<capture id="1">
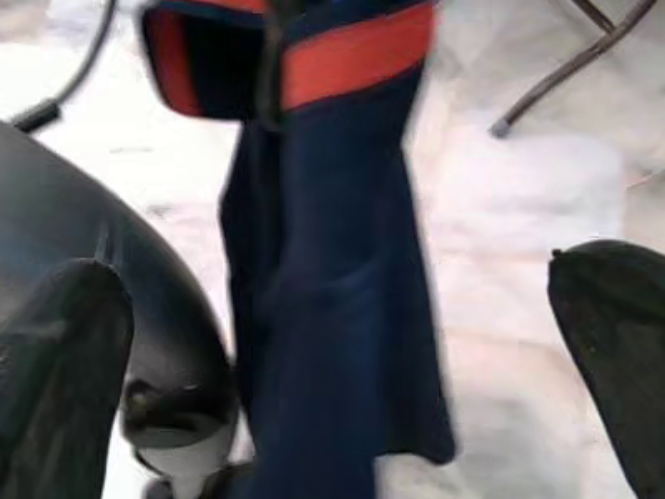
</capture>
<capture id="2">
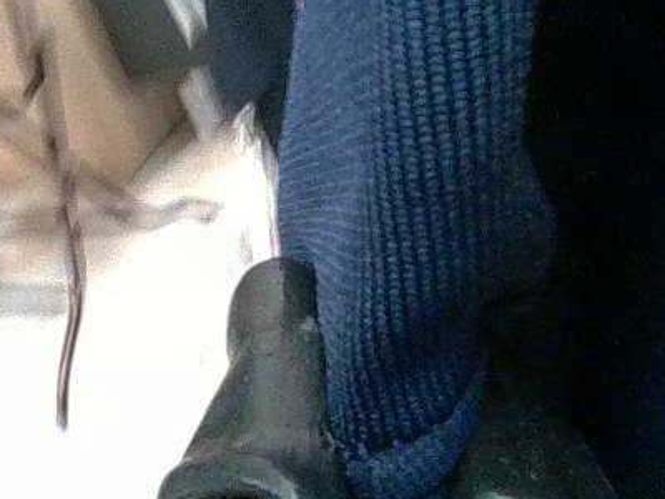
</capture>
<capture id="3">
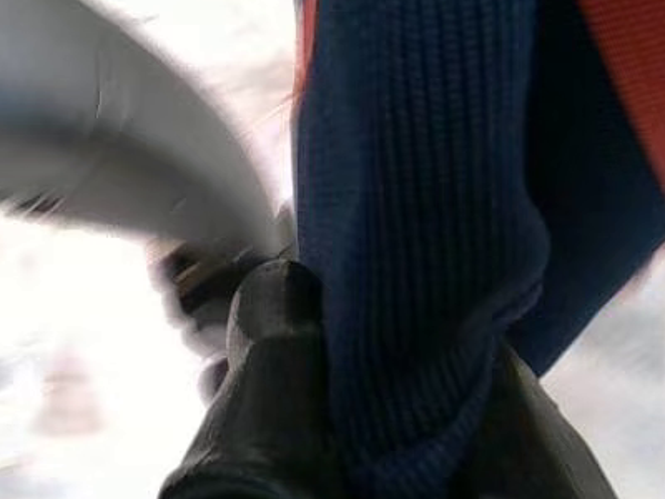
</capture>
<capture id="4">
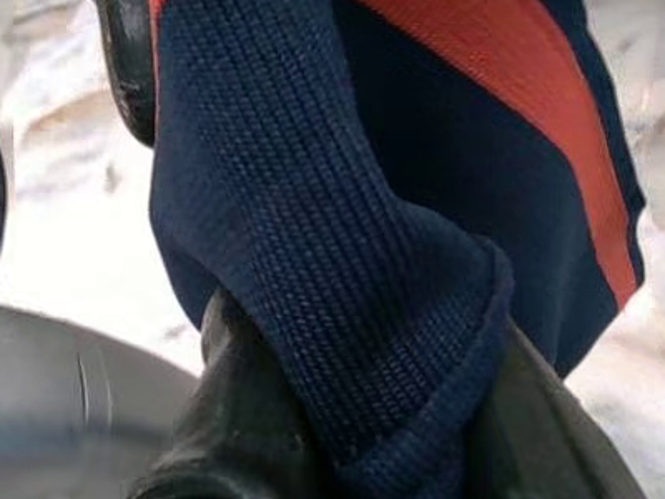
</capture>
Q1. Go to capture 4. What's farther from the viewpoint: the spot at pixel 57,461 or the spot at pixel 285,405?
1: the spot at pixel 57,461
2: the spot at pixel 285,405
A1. 1

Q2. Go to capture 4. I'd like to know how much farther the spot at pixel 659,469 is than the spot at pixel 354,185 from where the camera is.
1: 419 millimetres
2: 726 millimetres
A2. 2

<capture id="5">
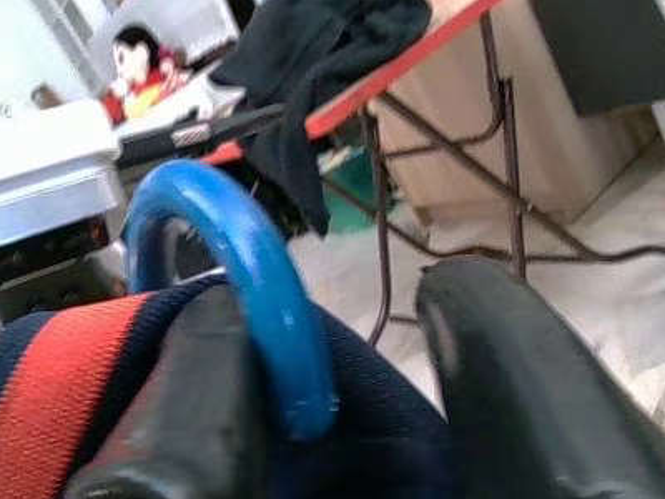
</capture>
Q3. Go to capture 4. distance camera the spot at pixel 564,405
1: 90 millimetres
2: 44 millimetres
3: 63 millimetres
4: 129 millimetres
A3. 3

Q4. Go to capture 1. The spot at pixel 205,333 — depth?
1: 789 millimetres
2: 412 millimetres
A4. 2

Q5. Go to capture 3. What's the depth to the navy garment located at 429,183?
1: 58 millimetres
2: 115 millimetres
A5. 1

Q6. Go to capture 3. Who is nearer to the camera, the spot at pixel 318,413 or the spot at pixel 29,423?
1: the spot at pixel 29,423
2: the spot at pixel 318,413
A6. 2

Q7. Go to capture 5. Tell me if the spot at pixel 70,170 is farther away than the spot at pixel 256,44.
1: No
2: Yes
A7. 1

